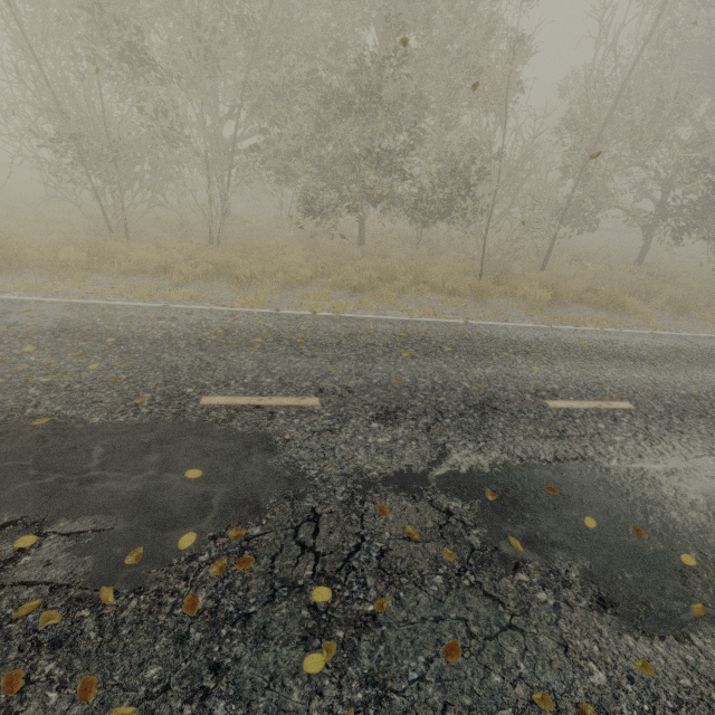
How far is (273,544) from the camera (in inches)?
119

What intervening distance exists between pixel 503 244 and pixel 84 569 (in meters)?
13.2

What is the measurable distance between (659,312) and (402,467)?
43.1 feet

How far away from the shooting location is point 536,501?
375 centimetres

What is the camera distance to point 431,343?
710 centimetres

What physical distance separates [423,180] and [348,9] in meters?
7.23

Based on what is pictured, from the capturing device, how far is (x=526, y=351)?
23.9 ft

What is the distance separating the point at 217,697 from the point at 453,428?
345cm

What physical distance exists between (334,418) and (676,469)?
4.30 metres

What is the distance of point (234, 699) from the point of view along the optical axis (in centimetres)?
216

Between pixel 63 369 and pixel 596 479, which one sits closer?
pixel 596 479

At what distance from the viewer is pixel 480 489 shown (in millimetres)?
3795

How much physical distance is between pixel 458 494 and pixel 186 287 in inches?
325

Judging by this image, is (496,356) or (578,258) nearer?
(496,356)

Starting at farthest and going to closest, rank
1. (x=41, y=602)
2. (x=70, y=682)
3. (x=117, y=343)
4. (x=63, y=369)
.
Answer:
1. (x=117, y=343)
2. (x=63, y=369)
3. (x=41, y=602)
4. (x=70, y=682)

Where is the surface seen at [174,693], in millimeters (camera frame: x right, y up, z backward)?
(-1102, -2025, -2156)

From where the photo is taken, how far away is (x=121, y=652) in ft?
7.50

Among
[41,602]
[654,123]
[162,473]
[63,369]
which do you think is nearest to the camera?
[41,602]

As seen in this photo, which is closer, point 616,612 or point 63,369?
point 616,612

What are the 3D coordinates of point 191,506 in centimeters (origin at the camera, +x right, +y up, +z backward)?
(-150, -135, -323)

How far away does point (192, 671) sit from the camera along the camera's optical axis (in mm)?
2250

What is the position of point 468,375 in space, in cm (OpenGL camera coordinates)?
(186, -31, -599)

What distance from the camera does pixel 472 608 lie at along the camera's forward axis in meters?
2.77
